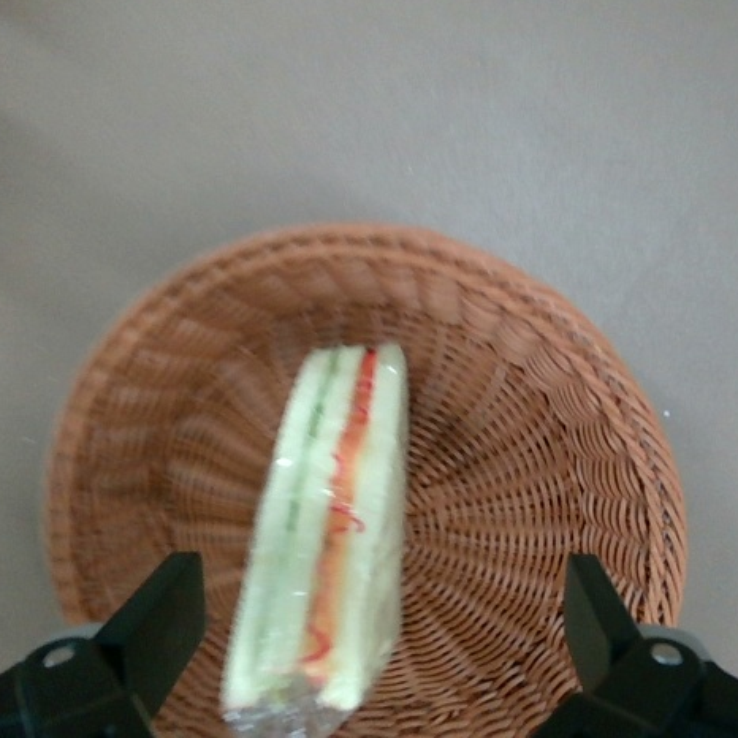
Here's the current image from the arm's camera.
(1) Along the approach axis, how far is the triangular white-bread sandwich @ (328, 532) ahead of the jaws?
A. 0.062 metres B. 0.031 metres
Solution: A
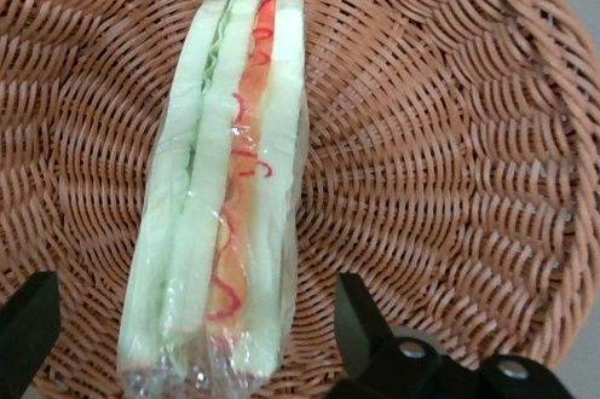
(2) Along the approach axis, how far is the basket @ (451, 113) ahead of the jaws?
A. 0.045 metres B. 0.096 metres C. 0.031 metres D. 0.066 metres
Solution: D
